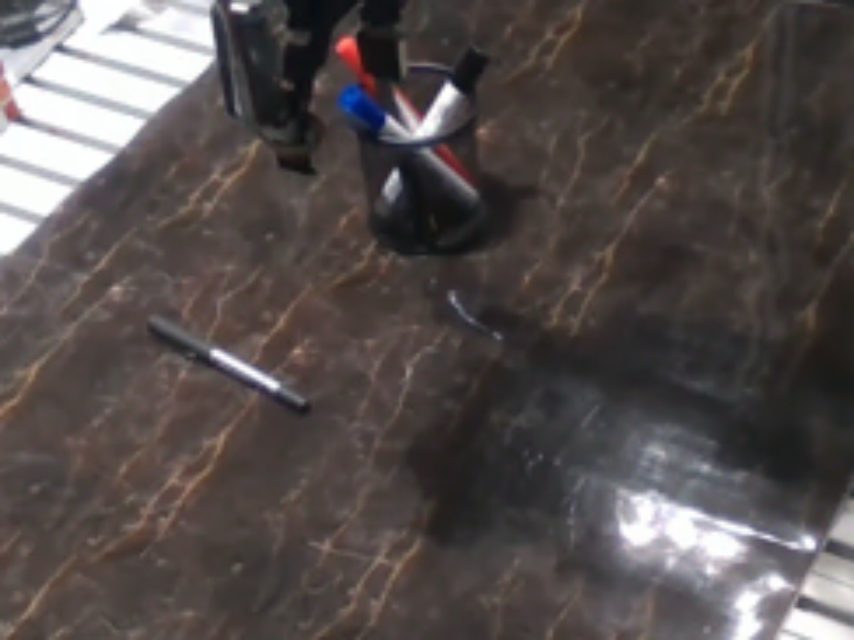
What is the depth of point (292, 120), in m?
0.784
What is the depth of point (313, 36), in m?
0.760
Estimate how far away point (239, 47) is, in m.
0.736
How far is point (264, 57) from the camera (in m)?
0.736
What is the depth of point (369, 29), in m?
0.847
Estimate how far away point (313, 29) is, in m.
0.760
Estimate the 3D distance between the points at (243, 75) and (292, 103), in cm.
3.2
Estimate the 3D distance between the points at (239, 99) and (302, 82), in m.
0.032
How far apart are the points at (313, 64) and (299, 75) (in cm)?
0.8
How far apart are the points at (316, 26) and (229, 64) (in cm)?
4.6
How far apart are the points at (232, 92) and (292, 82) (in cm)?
2.9
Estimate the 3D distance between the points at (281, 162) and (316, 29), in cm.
7.2
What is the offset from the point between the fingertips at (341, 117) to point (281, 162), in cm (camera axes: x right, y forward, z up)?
-2.4, -3.9, -3.1
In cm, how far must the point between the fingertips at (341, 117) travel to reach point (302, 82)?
6.8
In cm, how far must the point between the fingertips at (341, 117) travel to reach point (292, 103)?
7.1
